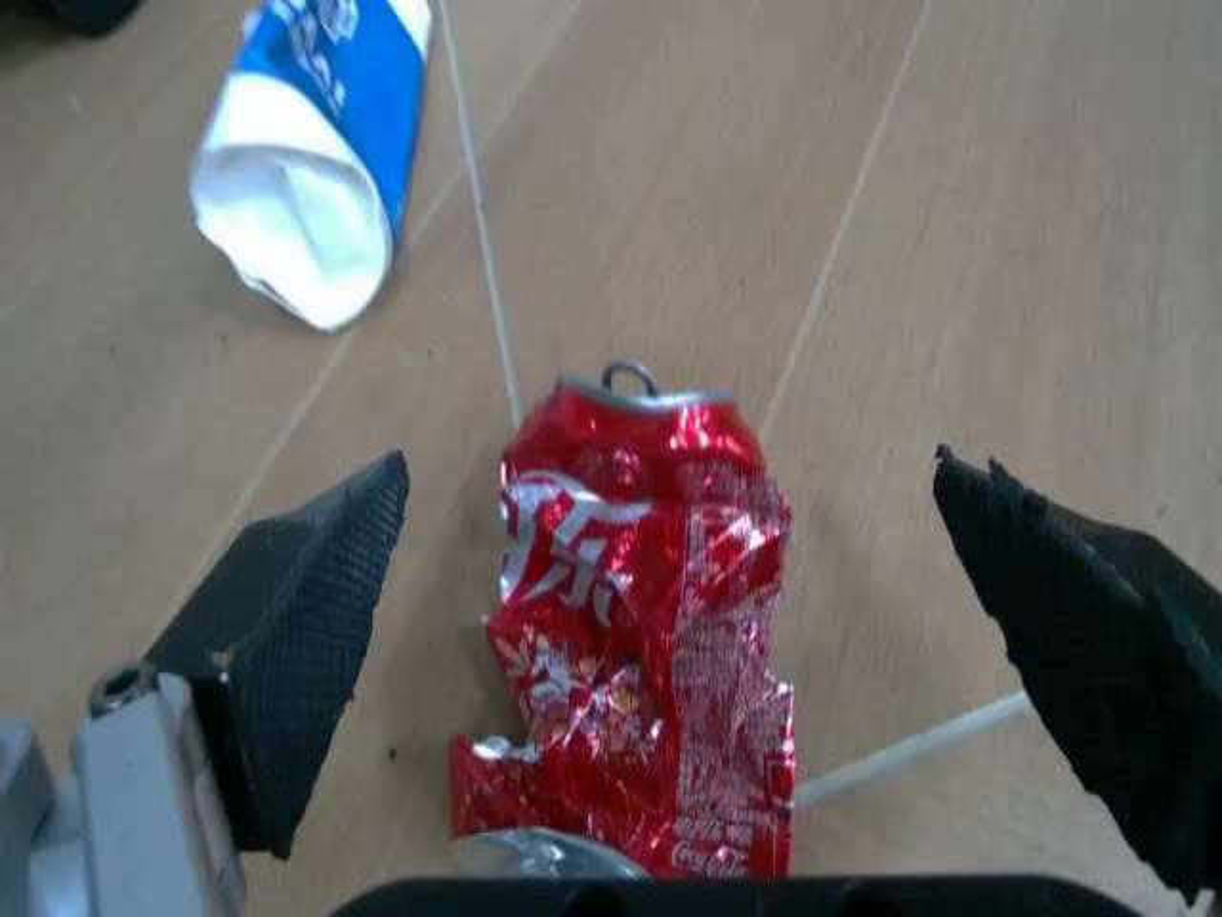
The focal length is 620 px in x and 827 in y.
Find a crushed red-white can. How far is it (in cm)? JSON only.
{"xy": [638, 652], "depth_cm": 15.7}
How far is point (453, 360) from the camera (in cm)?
22.1
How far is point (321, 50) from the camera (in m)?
0.217
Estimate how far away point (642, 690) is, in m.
0.157
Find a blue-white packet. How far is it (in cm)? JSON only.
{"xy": [316, 134], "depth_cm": 19.9}
